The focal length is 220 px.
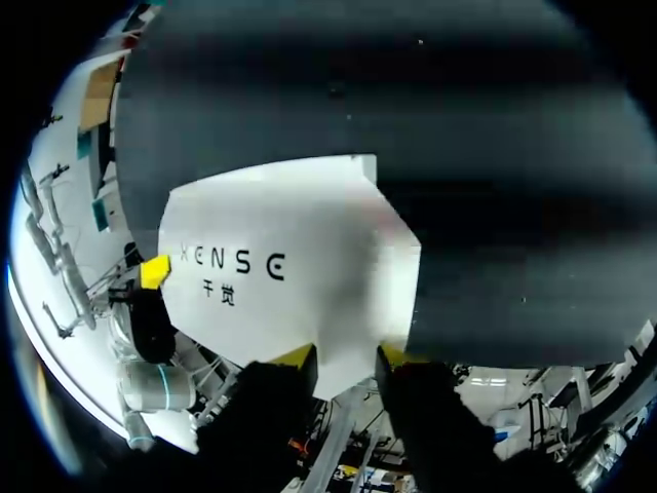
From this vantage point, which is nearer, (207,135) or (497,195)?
(497,195)

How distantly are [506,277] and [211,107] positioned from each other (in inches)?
12.17

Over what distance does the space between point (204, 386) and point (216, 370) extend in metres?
0.45

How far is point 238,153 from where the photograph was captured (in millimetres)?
161

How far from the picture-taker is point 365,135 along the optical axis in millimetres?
123

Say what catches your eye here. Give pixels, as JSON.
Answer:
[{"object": "box", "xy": [287, 257]}]

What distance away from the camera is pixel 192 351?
2.95 metres

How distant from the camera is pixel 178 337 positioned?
107.72 inches

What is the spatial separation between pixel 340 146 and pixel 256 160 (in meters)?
0.08

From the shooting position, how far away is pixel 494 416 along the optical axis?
4.517 ft

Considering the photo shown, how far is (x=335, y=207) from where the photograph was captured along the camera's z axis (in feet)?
0.37

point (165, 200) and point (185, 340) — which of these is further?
point (185, 340)

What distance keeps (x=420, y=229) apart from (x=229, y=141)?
7.27 inches

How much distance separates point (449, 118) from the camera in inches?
3.87

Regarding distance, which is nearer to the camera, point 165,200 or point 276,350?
point 276,350

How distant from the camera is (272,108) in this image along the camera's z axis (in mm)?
131

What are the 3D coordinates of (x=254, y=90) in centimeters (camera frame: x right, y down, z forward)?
(-7.5, -14.5, 12.6)

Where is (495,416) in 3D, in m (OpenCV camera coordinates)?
(1.562, 1.575, 1.358)
